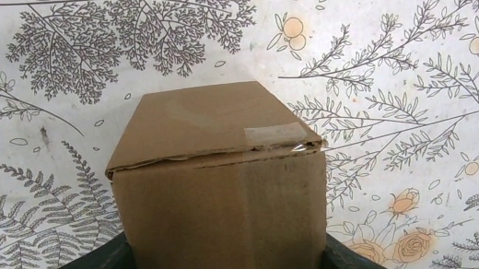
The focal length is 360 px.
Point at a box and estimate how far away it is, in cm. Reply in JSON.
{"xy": [215, 172], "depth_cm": 10.1}
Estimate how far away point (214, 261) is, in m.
0.11
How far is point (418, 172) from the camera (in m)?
0.23
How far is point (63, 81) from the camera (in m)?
0.18
